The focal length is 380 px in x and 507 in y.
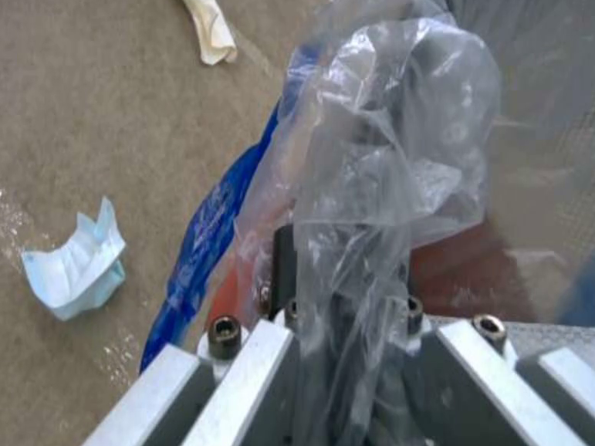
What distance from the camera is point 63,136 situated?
1.663ft

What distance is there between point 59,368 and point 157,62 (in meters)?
0.438

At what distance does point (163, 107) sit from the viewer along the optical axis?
24.37 inches

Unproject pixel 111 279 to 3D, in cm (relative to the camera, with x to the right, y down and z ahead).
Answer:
(-20.9, 4.8, 42.0)

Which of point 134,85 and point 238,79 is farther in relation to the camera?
point 238,79

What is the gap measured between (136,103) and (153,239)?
203 millimetres

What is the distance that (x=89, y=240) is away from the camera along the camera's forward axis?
1.411ft

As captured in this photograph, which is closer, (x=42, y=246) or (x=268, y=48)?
(x=42, y=246)

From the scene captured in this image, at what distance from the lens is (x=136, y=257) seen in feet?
1.539

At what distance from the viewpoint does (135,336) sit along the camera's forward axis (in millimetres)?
423

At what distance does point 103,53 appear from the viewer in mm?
621

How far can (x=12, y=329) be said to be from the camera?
14.68 inches

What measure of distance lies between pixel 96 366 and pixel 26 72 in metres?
0.358

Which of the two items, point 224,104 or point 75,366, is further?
point 224,104

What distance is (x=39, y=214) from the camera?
44.1 centimetres

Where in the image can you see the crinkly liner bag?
(387, 135)

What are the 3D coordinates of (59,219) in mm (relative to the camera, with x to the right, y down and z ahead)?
(-288, -3, 449)

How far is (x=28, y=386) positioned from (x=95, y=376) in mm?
57
